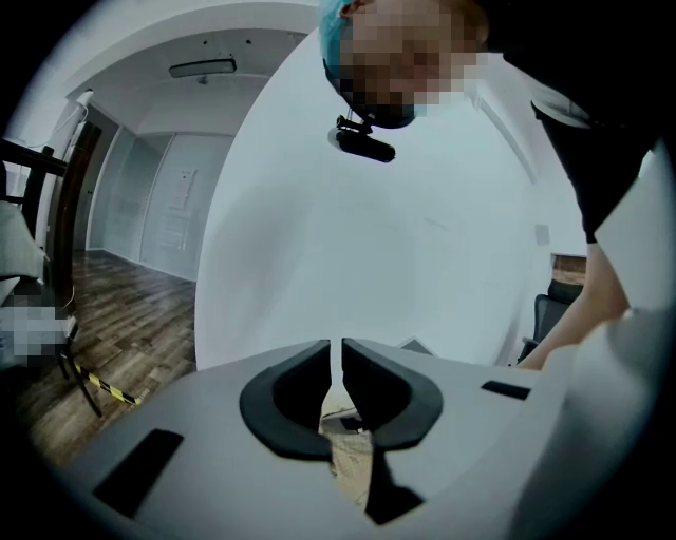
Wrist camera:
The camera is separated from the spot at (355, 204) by 429mm.
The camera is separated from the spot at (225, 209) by 352mm.
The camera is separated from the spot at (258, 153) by 352mm.
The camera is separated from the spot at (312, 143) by 383mm.
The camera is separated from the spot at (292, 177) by 382mm.
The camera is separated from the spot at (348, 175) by 416mm.
